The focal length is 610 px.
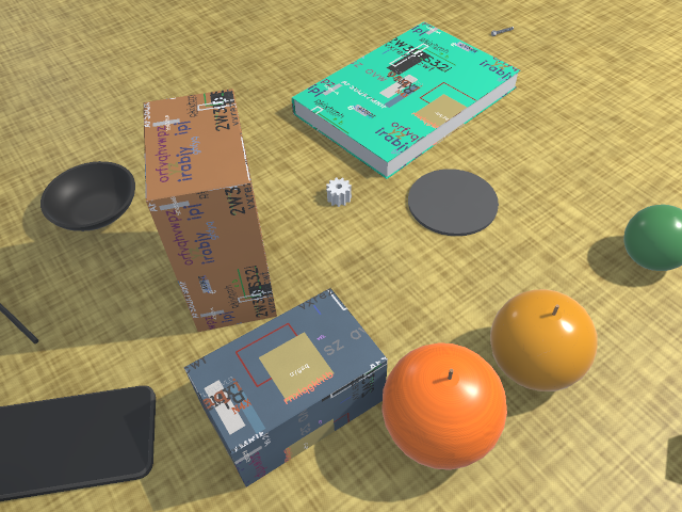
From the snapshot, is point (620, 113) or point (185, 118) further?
point (620, 113)

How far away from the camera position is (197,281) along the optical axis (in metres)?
0.454

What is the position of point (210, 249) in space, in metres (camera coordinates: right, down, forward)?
(-0.092, -0.005, 0.430)

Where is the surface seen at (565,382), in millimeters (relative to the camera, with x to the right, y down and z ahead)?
(157, 89, 426)

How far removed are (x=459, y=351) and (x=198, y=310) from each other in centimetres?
20.8

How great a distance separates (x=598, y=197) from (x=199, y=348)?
399 millimetres

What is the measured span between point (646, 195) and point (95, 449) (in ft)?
1.752

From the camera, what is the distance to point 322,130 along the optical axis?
0.658 metres

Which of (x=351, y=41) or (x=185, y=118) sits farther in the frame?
(x=351, y=41)

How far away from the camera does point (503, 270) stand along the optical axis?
1.760 feet

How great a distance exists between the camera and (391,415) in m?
0.398

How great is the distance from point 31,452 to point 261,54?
0.521 m

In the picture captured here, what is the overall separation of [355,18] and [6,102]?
0.441 meters

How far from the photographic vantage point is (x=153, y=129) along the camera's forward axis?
0.425 metres

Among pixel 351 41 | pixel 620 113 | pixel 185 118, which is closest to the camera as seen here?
pixel 185 118

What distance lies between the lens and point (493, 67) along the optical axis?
0.687 metres

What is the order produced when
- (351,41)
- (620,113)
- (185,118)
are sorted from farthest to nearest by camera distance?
1. (351,41)
2. (620,113)
3. (185,118)

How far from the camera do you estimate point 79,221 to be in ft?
1.910

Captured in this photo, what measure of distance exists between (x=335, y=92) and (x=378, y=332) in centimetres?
29.6

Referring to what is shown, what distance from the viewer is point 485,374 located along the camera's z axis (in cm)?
39.5

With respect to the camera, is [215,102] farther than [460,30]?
No

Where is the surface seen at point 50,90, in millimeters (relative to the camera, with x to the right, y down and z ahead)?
(-346, -197, 723)

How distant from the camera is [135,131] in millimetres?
670
